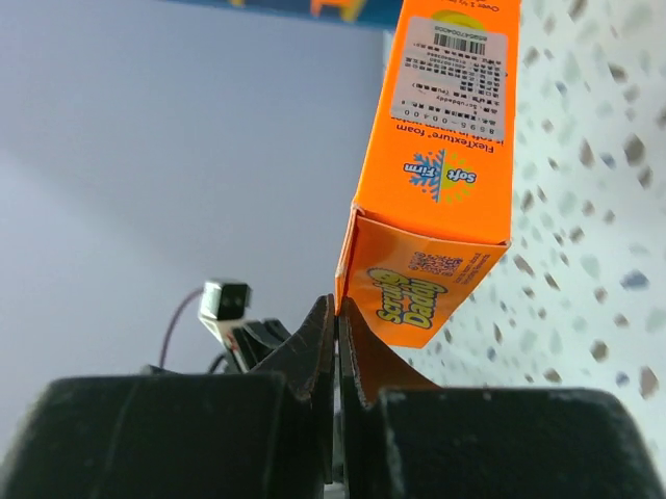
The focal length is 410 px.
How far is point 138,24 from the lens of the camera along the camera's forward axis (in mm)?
711

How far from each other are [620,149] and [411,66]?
24.0cm

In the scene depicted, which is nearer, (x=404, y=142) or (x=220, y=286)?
(x=404, y=142)

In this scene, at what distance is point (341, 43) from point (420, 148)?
0.783 metres

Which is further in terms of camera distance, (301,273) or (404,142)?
(301,273)

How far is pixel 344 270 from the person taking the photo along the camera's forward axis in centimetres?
12.5

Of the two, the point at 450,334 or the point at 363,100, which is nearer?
the point at 450,334

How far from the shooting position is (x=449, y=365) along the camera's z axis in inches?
20.66

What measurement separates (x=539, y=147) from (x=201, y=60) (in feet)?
2.059

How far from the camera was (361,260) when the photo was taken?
121 mm

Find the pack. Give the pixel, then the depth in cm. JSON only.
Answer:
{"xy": [447, 156], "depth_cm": 11.1}

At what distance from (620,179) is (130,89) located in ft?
2.480

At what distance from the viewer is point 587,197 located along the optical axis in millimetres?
313

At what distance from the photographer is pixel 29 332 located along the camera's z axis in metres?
0.716

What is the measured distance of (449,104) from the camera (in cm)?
11.8

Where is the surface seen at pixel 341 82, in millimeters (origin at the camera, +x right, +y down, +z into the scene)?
(1, -340, 800)

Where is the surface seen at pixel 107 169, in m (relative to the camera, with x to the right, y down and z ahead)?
(-0.416, -0.153, 0.723)

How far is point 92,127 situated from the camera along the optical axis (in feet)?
2.335
